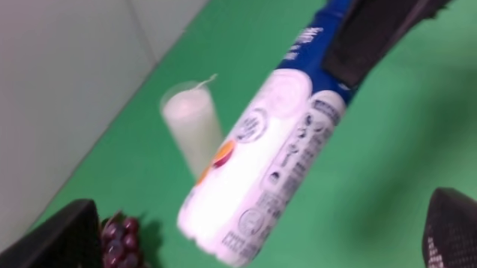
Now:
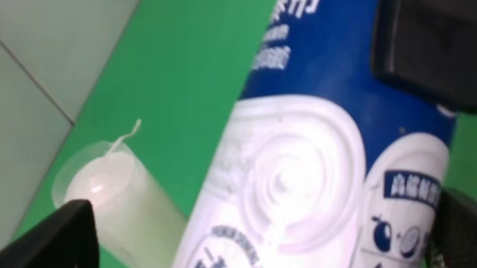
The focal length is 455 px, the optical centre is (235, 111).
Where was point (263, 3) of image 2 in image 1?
hidden
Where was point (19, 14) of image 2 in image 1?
[172, 1]
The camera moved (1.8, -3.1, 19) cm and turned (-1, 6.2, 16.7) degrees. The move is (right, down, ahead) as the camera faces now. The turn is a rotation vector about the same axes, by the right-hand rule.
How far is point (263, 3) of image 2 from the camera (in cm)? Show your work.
Match in image 1: hidden, so can't triangulate
Estimated depth ≈ 46.5 cm
